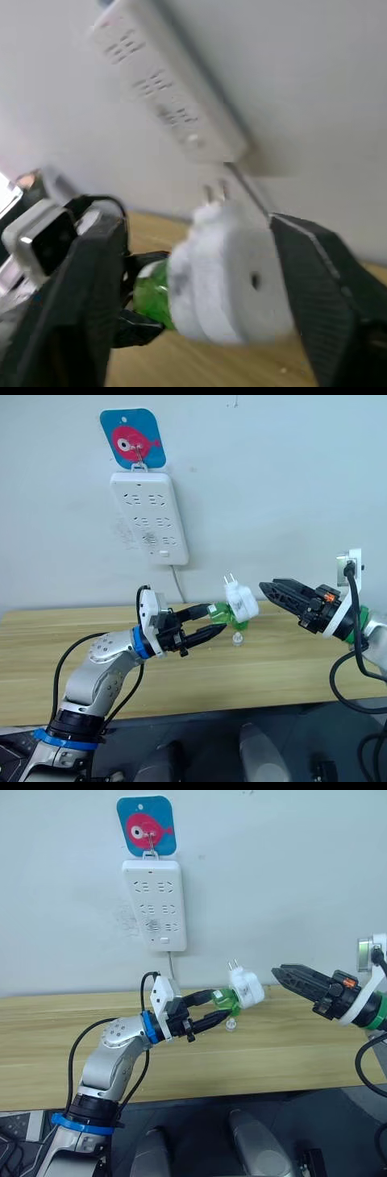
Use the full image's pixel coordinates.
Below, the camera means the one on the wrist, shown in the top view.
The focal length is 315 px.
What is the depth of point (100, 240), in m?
0.08
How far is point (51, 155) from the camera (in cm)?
84.5
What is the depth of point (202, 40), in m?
0.28
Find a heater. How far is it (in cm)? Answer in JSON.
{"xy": [236, 282], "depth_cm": 11.8}
